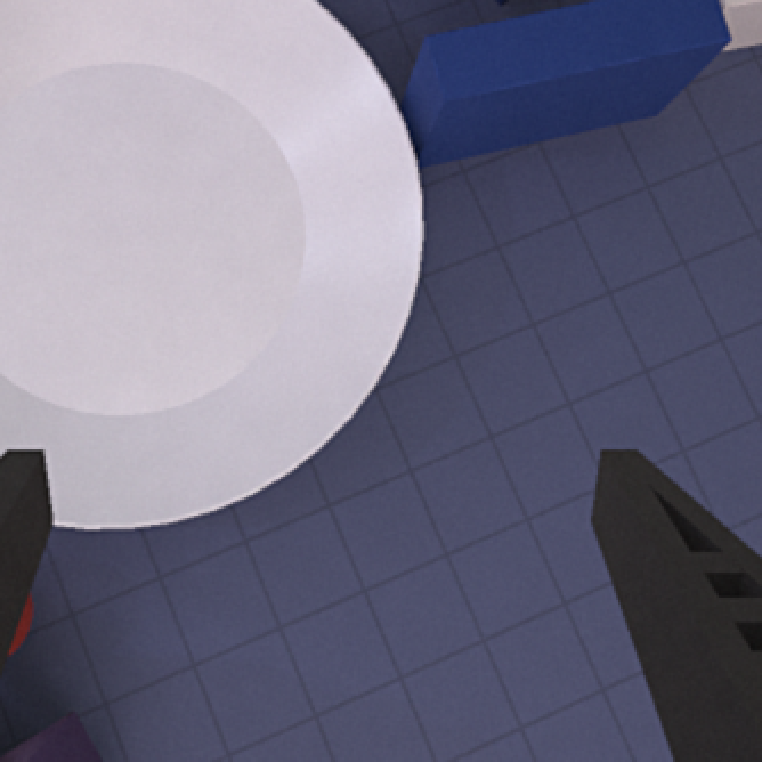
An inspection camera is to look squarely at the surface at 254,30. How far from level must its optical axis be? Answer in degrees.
58 degrees
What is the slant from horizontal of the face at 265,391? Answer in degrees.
31 degrees
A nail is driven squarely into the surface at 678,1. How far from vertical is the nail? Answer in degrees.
0 degrees
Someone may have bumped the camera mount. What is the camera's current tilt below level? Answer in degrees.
79 degrees
